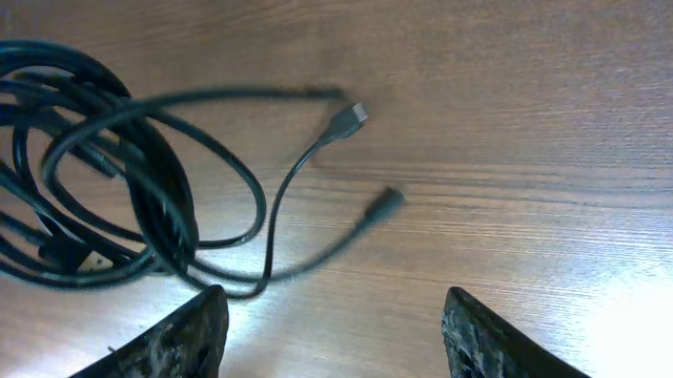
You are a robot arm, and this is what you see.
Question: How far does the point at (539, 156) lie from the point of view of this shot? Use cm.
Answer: Approx. 25 centimetres

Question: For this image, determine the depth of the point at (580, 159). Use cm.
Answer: Approx. 24 centimetres

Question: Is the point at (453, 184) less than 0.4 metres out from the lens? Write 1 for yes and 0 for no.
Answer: 1

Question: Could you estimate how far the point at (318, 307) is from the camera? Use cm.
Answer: Approx. 35 centimetres

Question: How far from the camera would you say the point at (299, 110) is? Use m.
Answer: Approx. 0.32 metres

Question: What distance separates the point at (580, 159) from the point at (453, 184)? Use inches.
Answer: Approx. 3 inches

